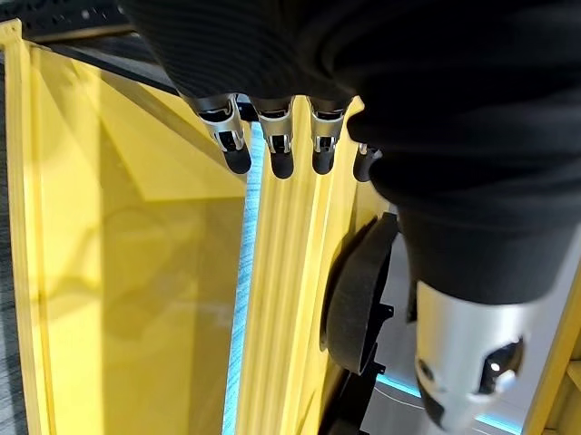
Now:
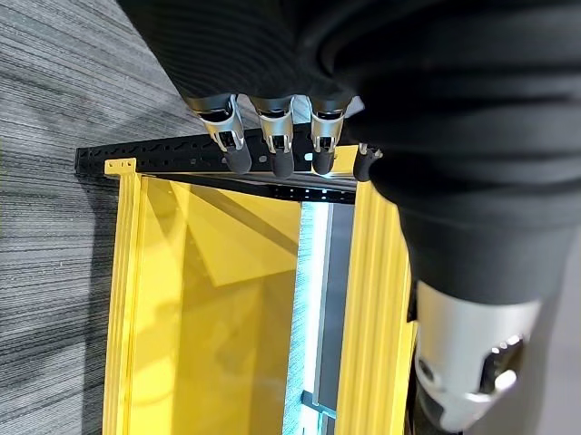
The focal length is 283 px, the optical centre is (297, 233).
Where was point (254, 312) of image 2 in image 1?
[196, 235]
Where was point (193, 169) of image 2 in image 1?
[86, 24]
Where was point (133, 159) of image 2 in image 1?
[18, 22]
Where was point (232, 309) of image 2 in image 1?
[169, 230]
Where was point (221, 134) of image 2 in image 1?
on the gripper
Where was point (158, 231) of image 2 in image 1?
[60, 122]
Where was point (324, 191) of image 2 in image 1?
hidden
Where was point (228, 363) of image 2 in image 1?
[167, 285]
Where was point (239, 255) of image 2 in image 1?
[174, 170]
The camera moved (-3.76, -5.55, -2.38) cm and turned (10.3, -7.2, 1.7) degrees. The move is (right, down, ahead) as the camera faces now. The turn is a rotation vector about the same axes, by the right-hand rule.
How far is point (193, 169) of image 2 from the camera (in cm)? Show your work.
In image 1: (86, 24)
Lens distortion: small
Corrected for the turn = (86, 24) rotated by (-10.3, 7.2, -1.7) degrees = (149, 110)
Shift in y = 110 - 169 = -59 px
Pixels from centre = 110 - 233 = -123 px
Depth = (focal length * move down - pixels from centre * move ahead) / shift = (283 * (-5.55) - (-123) * (-2.38)) / (-59) = (-1570.65 - 292.74) / (-59) = -1863.39 / (-59) = 31.6 cm
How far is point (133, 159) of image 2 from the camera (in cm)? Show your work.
In image 1: (18, 22)
Lens distortion: too large to triangulate
Estimated depth ≈ 37.3 cm
